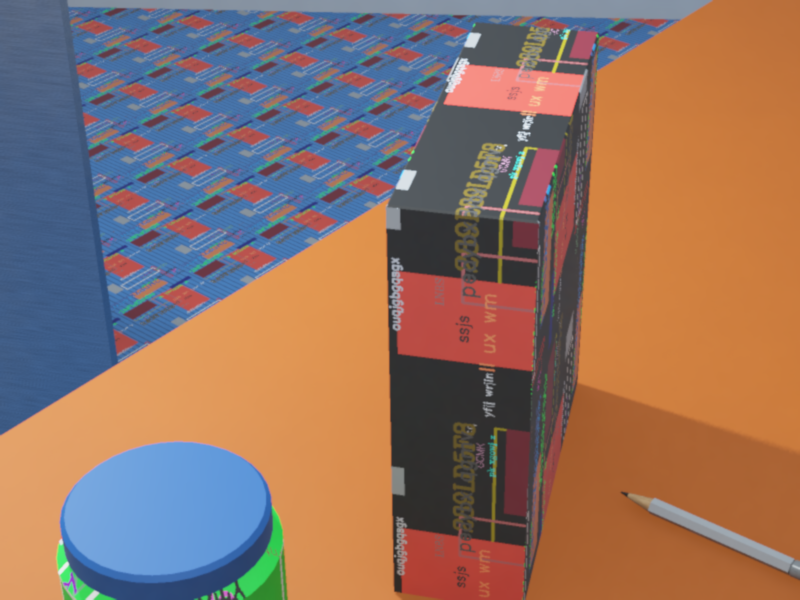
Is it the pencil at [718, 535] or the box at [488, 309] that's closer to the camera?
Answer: The box is closer to the camera.
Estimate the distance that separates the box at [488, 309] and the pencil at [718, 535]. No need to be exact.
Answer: approx 20 cm
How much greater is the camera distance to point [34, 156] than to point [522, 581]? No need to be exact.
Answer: I'd say 71 cm.
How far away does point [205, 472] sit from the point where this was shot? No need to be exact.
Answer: Roughly 62 cm from the viewpoint.
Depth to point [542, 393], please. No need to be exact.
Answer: Its depth is about 69 cm.
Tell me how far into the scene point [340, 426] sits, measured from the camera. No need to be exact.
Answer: It's roughly 83 cm from the lens.
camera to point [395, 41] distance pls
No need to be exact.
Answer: Point [395, 41] sits about 329 cm away.
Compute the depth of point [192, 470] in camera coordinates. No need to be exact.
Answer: I'd say 62 cm.
